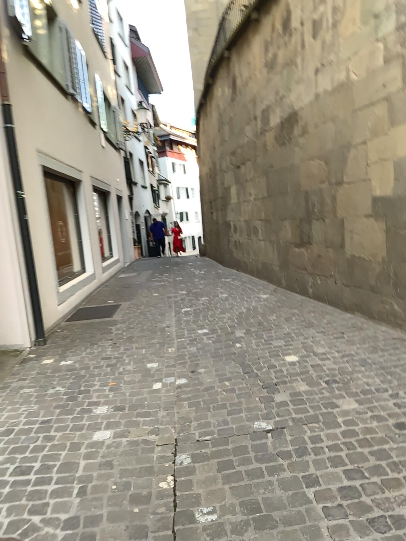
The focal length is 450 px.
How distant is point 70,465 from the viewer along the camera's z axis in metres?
2.34

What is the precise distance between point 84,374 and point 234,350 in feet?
4.09

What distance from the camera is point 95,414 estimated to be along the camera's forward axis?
290 cm

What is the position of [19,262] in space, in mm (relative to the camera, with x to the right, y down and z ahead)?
(-1875, -26, 4621)

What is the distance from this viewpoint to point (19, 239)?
184 inches

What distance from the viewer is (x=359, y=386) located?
282 cm

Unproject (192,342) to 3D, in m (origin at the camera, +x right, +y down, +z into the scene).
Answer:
(-0.09, 0.73, 4.24)

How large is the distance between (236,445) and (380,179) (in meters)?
2.66

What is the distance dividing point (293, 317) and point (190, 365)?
137 centimetres

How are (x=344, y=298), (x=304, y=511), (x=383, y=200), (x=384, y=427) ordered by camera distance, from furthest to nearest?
(x=344, y=298) > (x=383, y=200) > (x=384, y=427) > (x=304, y=511)

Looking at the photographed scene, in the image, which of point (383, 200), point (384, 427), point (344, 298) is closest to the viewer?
point (384, 427)

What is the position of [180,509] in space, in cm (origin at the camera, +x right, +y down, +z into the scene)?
(-10, 105, 194)

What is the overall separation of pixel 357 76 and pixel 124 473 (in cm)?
378

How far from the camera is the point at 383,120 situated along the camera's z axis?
12.5 ft

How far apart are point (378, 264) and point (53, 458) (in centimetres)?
307

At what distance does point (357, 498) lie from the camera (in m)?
1.85

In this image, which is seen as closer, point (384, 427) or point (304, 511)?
point (304, 511)

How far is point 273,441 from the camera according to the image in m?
2.34

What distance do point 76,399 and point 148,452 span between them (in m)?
0.95

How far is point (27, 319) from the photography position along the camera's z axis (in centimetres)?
463

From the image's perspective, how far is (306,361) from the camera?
11.0 feet

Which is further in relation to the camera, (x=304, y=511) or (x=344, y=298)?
(x=344, y=298)
